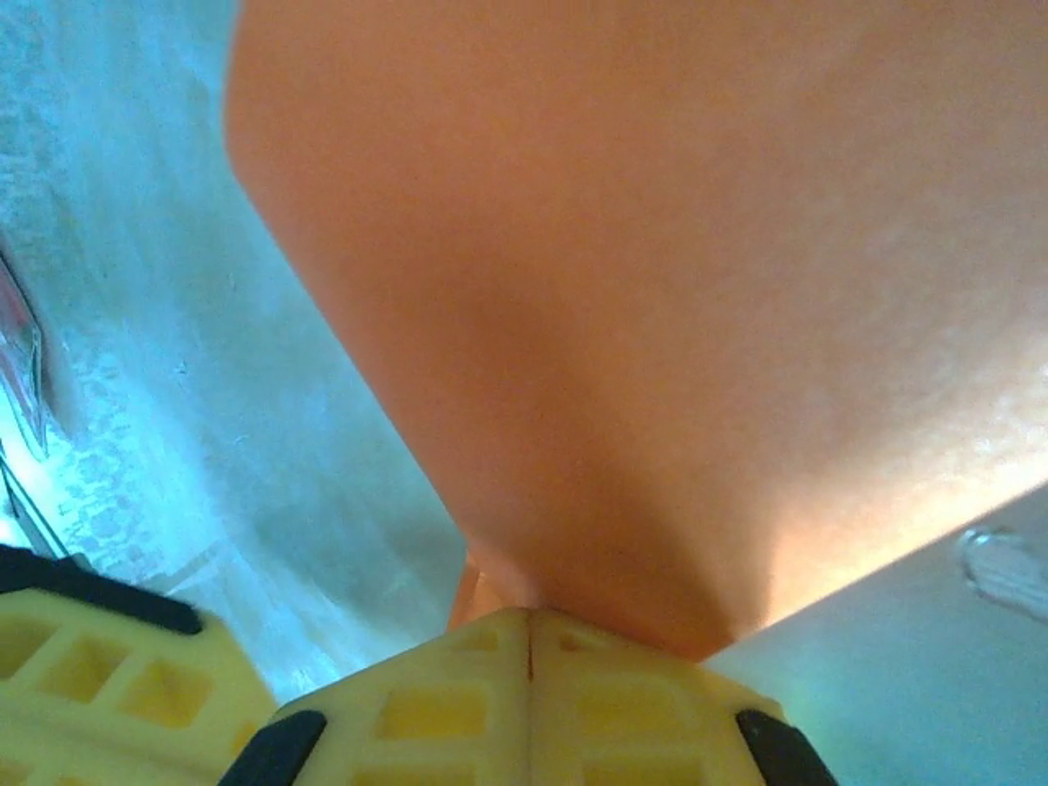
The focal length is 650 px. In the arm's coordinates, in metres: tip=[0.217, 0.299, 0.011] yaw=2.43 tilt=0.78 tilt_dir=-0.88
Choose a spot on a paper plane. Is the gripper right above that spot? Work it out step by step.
Paper plane: at (655, 295)
Going straight down, the gripper lands at: (536, 638)
Offset right in the image ≈ 0.017 m
Offset up in the image ≈ 0.052 m
Image right, in the arm's axes = (cos(yaw), sin(yaw)) = (cos(2.43), sin(2.43)) = (-0.757, 0.653)
Image up, in the arm's axes = (-sin(yaw), cos(yaw)) = (-0.653, -0.757)
Move = offset right × image right + offset up × image up = 0.017 × (-0.757, 0.653) + 0.052 × (-0.653, -0.757) = (-0.047, -0.028) m
Goal = tip + move = (0.217, 0.299) + (-0.047, -0.028) = (0.170, 0.271) m
Distance to move = √((-0.047)² + (-0.028)²) = 0.055 m
Lined up (within 0.02 m)? 0.055 ≥ 0.02, so no
